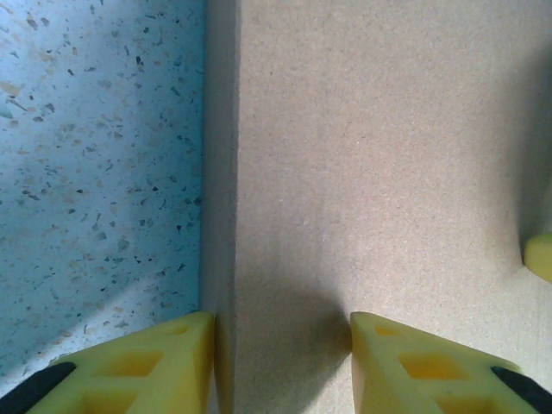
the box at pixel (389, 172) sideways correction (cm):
right: 3.3
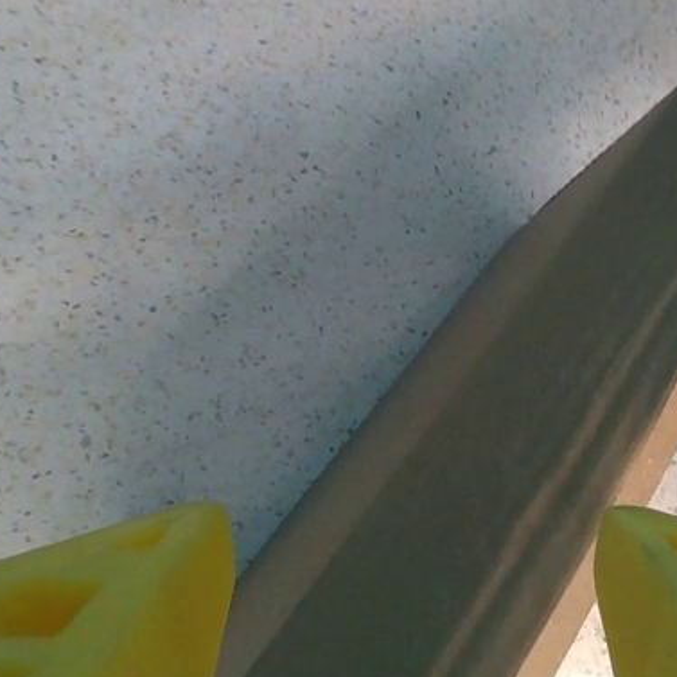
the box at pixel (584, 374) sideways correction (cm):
right: 3.9
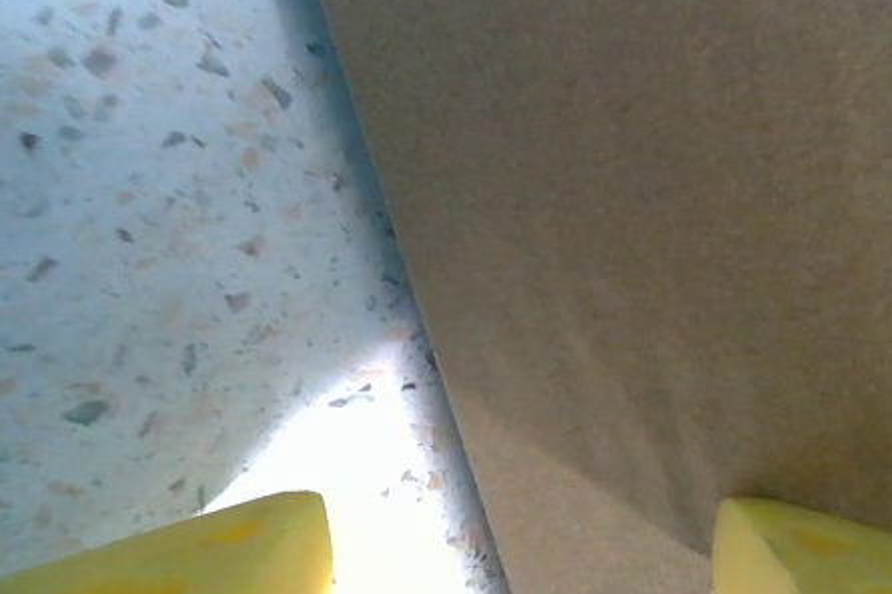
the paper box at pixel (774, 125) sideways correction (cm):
right: 2.3
